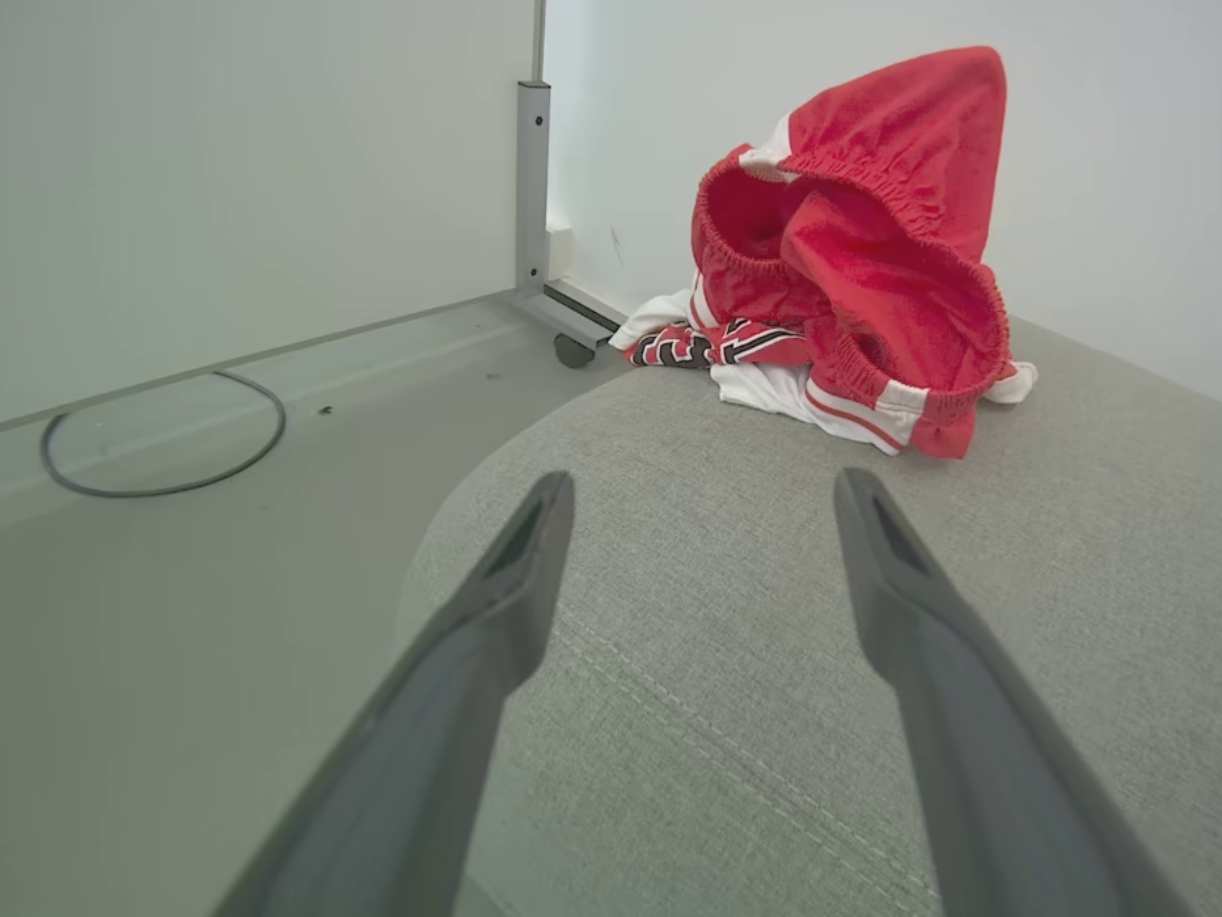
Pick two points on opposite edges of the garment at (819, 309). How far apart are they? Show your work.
Real span: about 15.8 cm
Endpoints: (798, 109), (833, 433)
Span in the image = sqrt((833 - 798)^2 + (433 - 109)^2) = 326 px
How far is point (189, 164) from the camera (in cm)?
60.9
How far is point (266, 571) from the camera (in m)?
0.687
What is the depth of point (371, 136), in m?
0.735
